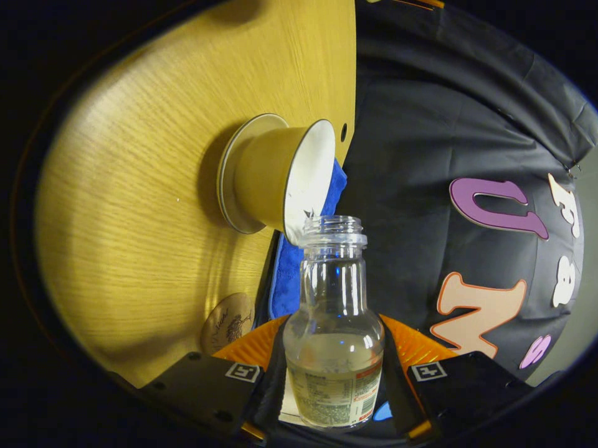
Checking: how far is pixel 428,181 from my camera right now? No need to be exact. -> 48 cm
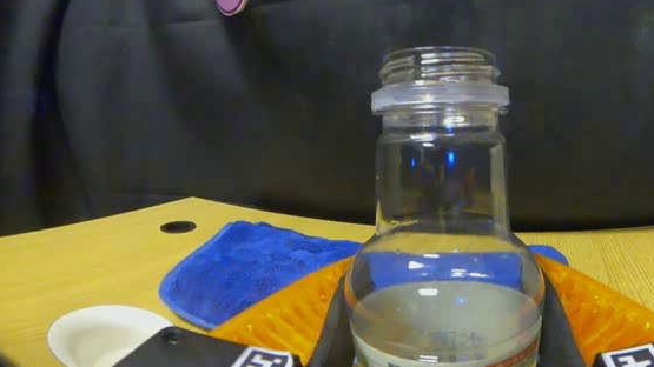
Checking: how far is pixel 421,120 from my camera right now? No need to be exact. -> 9 cm
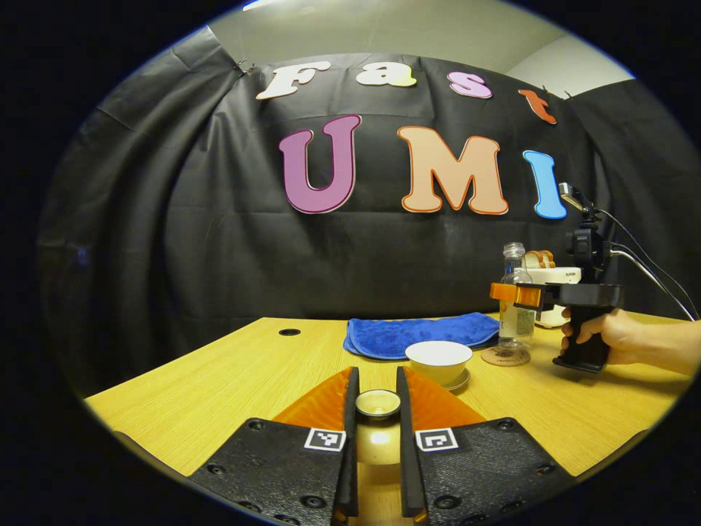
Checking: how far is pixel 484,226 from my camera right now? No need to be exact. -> 59 cm
